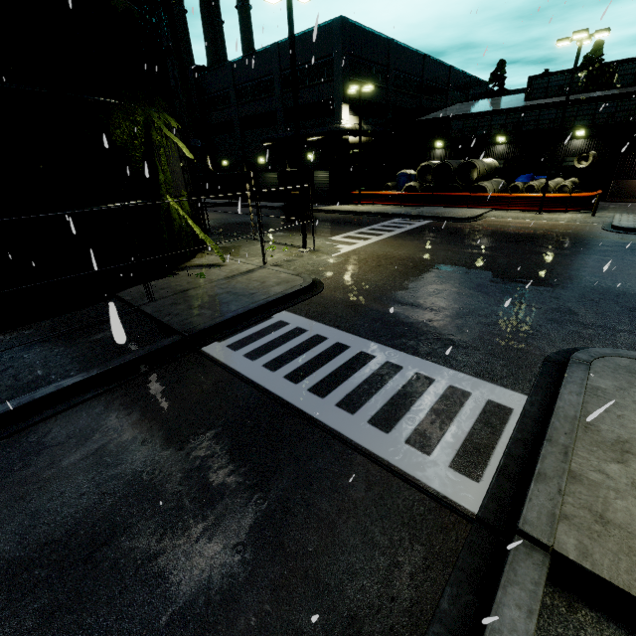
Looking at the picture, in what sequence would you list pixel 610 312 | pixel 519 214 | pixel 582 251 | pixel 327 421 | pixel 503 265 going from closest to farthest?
pixel 327 421
pixel 610 312
pixel 503 265
pixel 582 251
pixel 519 214

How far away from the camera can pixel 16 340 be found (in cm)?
858

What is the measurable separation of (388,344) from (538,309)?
4859mm

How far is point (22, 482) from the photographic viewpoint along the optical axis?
467 centimetres

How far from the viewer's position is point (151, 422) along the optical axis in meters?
5.67

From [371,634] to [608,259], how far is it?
629 inches

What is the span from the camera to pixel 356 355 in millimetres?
7363

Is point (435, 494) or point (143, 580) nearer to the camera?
point (143, 580)

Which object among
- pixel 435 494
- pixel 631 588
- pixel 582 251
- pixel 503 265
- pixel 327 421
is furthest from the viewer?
pixel 582 251

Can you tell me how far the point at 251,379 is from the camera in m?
6.71

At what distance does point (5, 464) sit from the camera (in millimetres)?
4984

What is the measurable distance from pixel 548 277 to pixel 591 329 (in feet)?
13.5

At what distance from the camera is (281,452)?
16.2 feet

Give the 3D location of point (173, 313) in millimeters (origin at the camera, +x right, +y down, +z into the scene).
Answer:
(-4256, -132, 9359)

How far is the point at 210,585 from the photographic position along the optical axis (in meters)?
3.40

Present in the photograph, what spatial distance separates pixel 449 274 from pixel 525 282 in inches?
97.2

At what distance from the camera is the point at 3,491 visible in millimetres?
4555

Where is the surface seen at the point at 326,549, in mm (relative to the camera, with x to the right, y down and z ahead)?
(98, 2671, 3676)

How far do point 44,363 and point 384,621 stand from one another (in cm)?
856

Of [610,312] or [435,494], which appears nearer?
[435,494]

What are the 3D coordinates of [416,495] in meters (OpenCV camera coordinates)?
(1.31, 2.35, 4.21)

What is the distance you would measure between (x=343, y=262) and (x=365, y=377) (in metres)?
8.55
